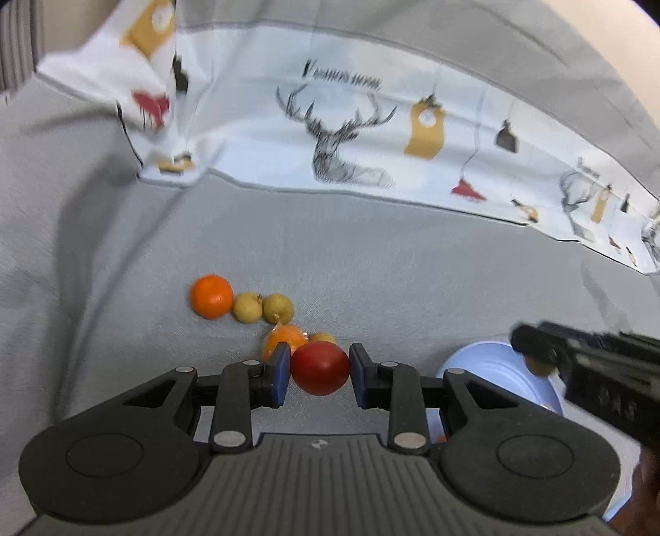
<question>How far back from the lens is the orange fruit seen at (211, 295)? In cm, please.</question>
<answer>25.2 centimeters from the camera.</answer>
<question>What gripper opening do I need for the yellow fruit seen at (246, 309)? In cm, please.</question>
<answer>Something like 2.6 centimeters.</answer>
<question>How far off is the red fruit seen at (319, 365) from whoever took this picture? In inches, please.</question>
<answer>Roughly 5.5 inches.</answer>
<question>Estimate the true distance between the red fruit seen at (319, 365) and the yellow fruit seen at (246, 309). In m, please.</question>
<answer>They're about 0.138 meters apart.</answer>
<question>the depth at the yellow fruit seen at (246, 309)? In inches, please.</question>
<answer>It's roughly 10.3 inches from the lens.</answer>
